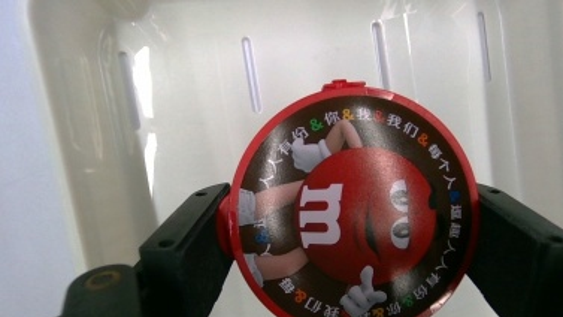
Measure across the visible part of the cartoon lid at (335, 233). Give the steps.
Real size: about 6.0 cm
Edge pixels: (265, 304), (442, 126)
Size in the image = sqrt((442 - 265)^2 + (304 - 126)^2) = 251 px
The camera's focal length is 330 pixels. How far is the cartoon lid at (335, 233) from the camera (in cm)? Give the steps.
Distance = focal length * real size / size in the image = 330 * 6.0 / 251 = 7.9 cm
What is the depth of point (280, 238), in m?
0.078
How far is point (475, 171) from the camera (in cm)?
17.0
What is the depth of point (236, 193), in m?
0.077
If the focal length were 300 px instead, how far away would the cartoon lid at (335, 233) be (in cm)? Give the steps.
Distance = focal length * real size / size in the image = 300 * 6.0 / 251 = 7.2 cm
